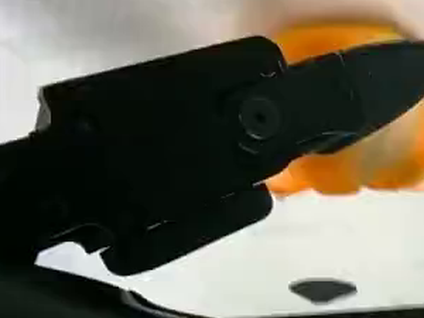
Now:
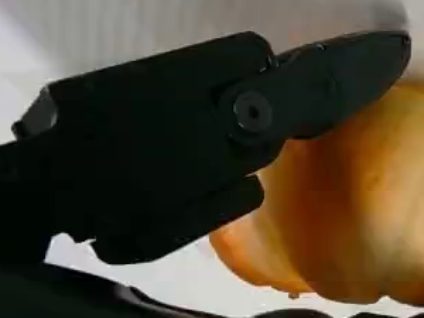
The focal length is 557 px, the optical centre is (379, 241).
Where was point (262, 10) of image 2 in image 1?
out of view
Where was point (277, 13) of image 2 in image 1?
out of view
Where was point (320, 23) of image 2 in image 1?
out of view
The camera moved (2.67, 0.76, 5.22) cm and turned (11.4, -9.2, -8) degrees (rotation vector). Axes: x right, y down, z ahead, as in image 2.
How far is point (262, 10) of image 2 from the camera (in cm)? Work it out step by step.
Same point in image 1: out of view, so can't triangulate
Estimated depth ≈ 14.1 cm
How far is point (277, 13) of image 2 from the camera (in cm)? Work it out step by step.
Same point in image 1: out of view, so can't triangulate
Estimated depth ≈ 14.1 cm
